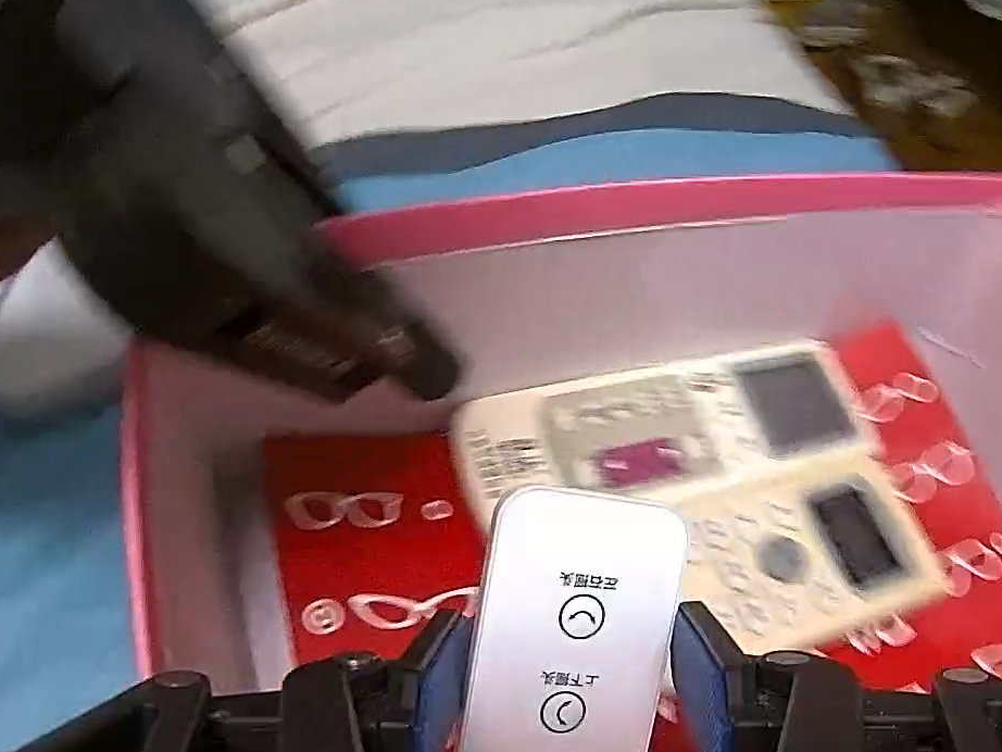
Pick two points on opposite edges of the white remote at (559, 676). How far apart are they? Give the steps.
Actual size ≈ 3.1 cm
Endpoints: (471, 663), (659, 692)
Size in the image = sqrt((659 - 471)^2 + (692 - 663)^2) = 190 px
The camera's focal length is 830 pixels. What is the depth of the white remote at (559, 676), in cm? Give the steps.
Distance from the camera = focal length * actual size / size in the image = 830 * 3.1 / 190 = 13.5 cm
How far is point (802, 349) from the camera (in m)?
0.300
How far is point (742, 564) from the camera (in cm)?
25.3
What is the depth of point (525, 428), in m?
0.269
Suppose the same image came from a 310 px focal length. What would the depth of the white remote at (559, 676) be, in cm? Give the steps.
Distance from the camera = focal length * actual size / size in the image = 310 * 3.1 / 190 = 5.1 cm
